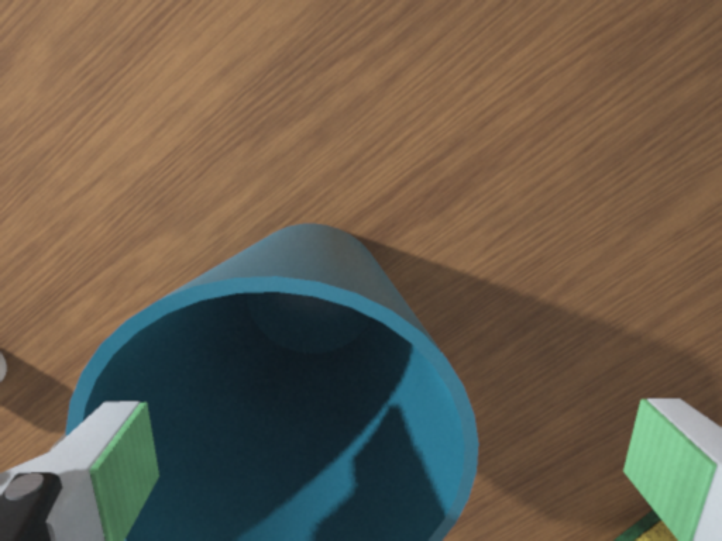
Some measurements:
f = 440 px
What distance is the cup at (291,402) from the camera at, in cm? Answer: 17 cm
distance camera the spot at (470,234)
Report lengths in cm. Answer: 18 cm
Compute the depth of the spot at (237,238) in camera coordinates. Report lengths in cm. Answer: 18 cm
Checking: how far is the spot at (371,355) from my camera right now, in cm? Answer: 17 cm
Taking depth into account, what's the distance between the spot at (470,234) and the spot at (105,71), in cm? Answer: 15 cm
